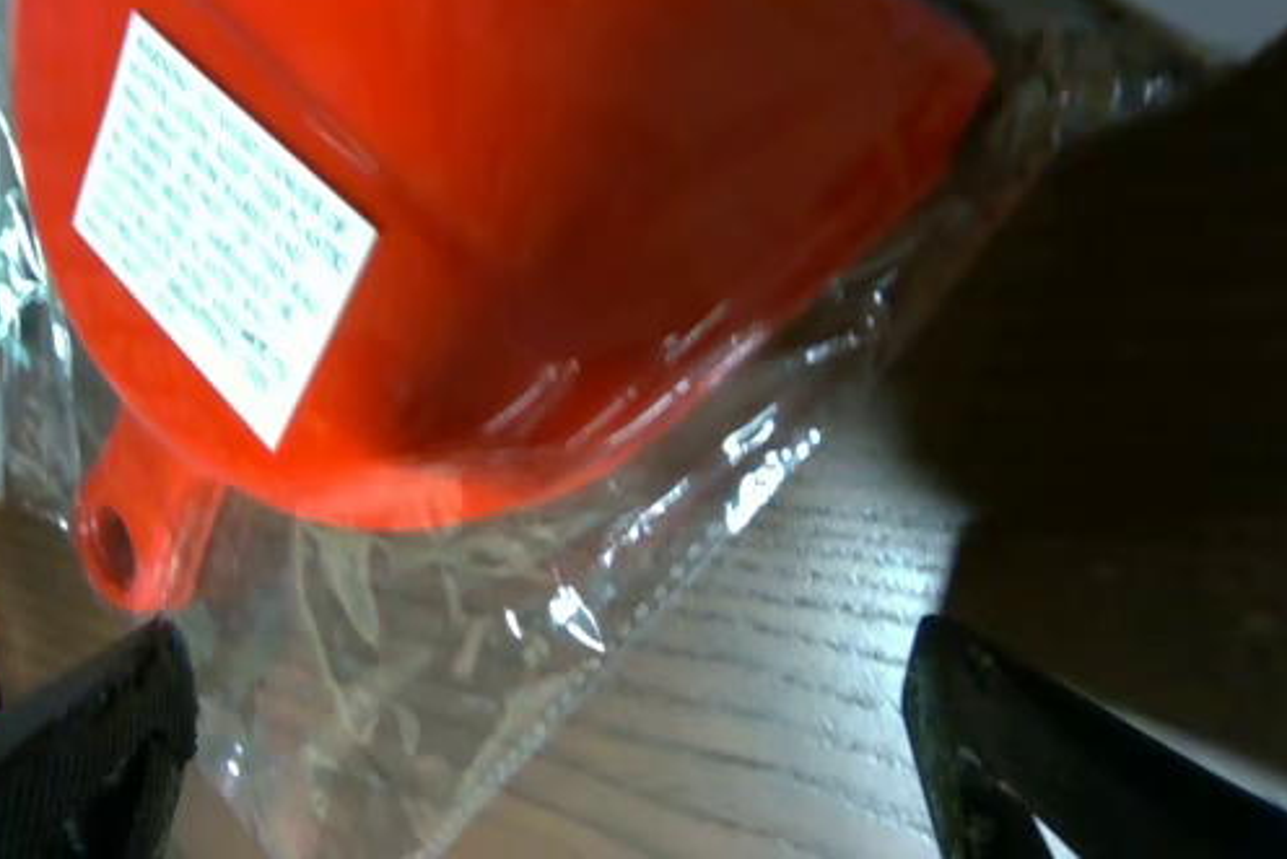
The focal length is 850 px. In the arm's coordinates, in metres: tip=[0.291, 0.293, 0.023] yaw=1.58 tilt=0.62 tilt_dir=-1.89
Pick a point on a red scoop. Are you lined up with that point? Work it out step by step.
Red scoop: pixel (629, 115)
Going straight down, the gripper lands at: (676, 578)
Offset right in the picture: about 0.001 m
Offset up in the picture: about 0.064 m
Picture right, in the arm's axes = (cos(yaw), sin(yaw)) = (cos(1.58), sin(1.58)) = (-0.009, 1.000)
Picture up, in the arm's axes = (-sin(yaw), cos(yaw)) = (-1.000, -0.009)
Move = offset right * picture right + offset up * picture up = 0.001 * (-0.009, 1.000) + 0.064 * (-1.000, -0.009) = (-0.064, 0.000) m
New position = tip + move = (0.291, 0.293) + (-0.064, 0.000) = (0.227, 0.293) m
Distance to move = sqrt((-0.064)^2 + 0.000^2) = 0.064 m
Lined up (within 0.02 m)? 0.064 >= 0.02, so no
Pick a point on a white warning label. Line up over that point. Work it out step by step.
White warning label: pixel (224, 234)
Going straight down, the gripper lands at: (676, 578)
Offset right in the picture: about -0.067 m
Offset up in the picture: about 0.049 m
Picture right, in the arm's axes = (cos(yaw), sin(yaw)) = (cos(1.58), sin(1.58)) = (-0.009, 1.000)
Picture up, in the arm's axes = (-sin(yaw), cos(yaw)) = (-1.000, -0.009)
Move = offset right * picture right + offset up * picture up = -0.067 * (-0.009, 1.000) + 0.049 * (-1.000, -0.009) = (-0.048, -0.067) m
New position = tip + move = (0.291, 0.293) + (-0.048, -0.067) = (0.243, 0.226) m
Distance to move = sqrt((-0.048)^2 + (-0.067)^2) = 0.082 m
Already lined up (within 0.02 m)? 0.082 >= 0.02, so no
